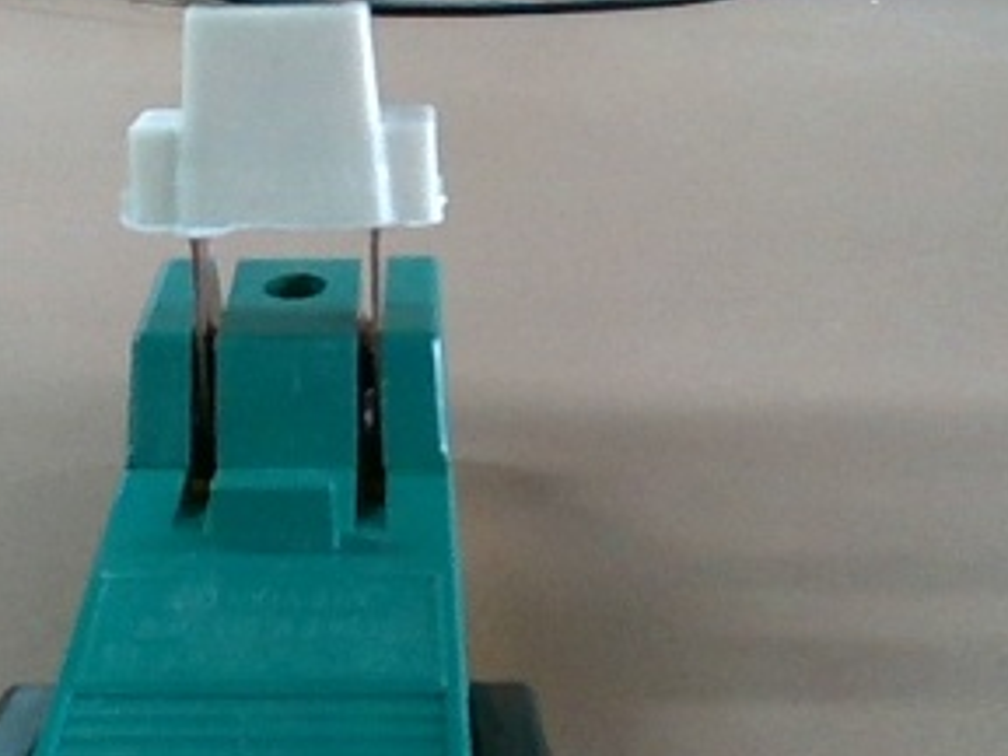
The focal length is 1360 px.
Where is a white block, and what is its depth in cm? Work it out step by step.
Location: (281, 124)
Edge pixels: (138, 120), (432, 120)
Size in the image = 432 - 138 = 294 px
Physical size: about 3.7 cm
Distance = focal length * physical size / size in the image = 1360 * 3.7 / 294 = 17.1 cm
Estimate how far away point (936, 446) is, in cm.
24.1
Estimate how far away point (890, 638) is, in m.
0.194
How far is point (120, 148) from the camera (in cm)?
40.0
